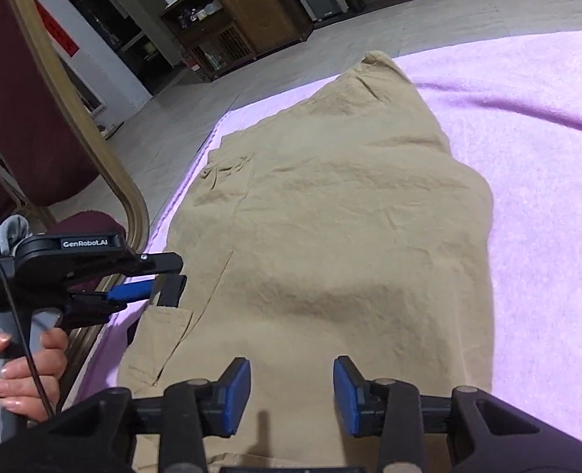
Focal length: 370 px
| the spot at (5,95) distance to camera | 42 centimetres |
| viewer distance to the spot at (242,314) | 24 centimetres |
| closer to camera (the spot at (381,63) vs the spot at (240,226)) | The spot at (240,226) |
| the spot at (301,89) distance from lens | 47 centimetres |
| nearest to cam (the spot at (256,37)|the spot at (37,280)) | The spot at (37,280) |
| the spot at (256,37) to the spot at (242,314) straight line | 213 centimetres |
